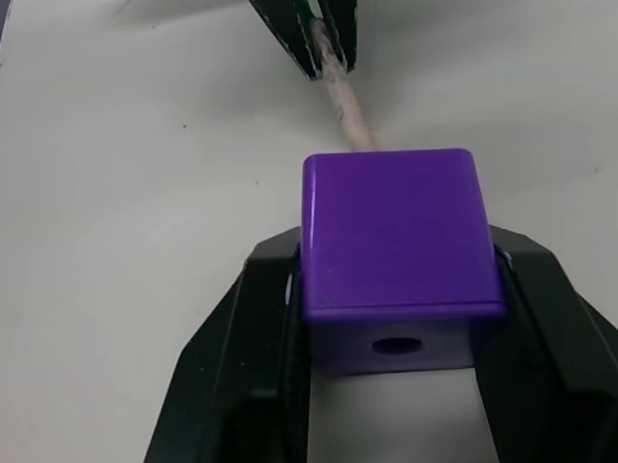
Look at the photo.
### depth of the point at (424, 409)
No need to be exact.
9cm

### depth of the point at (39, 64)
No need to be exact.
15cm

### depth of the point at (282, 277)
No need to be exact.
7cm

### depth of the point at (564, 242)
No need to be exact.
10cm

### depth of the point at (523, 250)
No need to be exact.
8cm

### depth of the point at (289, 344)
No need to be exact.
7cm

